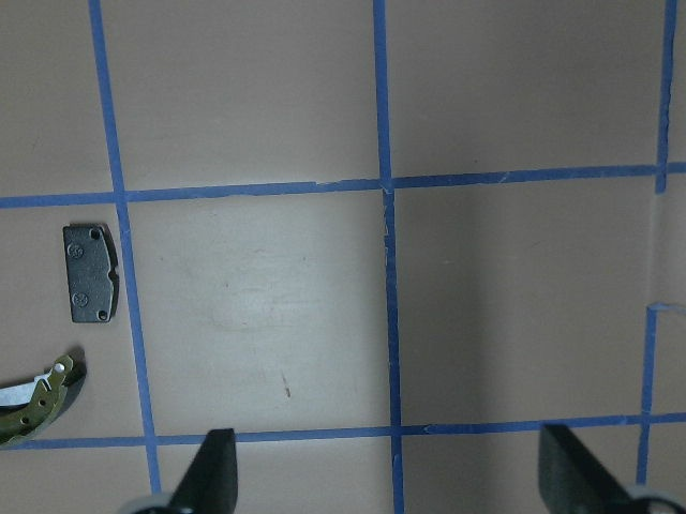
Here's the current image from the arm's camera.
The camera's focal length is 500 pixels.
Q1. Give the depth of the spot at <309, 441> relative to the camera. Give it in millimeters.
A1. 486 millimeters.

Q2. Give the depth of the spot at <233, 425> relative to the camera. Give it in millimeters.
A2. 484 millimeters.

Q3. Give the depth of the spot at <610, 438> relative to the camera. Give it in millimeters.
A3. 482 millimeters.

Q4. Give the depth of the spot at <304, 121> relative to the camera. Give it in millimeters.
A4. 434 millimeters.

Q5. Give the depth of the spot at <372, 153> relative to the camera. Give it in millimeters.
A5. 438 millimeters.

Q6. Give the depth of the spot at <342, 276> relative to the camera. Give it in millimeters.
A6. 458 millimeters.

